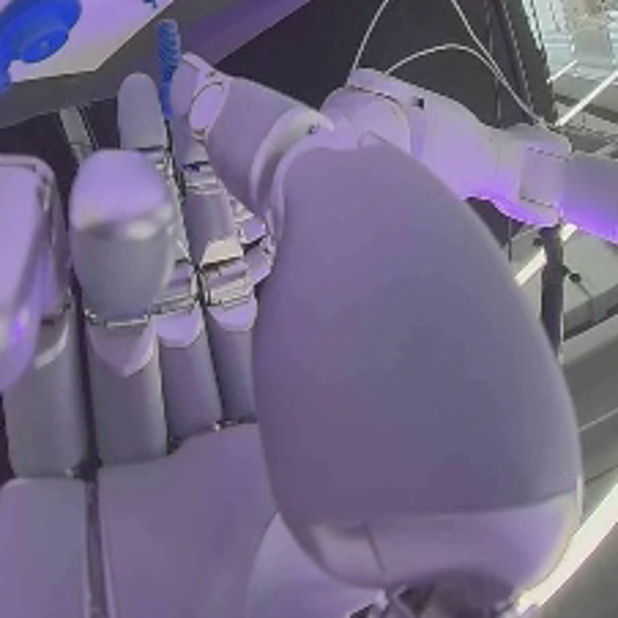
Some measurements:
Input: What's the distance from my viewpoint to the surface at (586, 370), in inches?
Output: About 110.4 inches.
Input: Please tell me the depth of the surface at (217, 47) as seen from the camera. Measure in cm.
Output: About 54.3 centimetres.
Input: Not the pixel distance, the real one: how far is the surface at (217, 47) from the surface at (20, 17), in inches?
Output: About 18.3 inches.
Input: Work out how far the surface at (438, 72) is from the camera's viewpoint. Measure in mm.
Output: About 622 millimetres.
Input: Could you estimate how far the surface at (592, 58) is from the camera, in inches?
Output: About 131.4 inches.
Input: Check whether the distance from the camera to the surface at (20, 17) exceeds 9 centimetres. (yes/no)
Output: Yes.
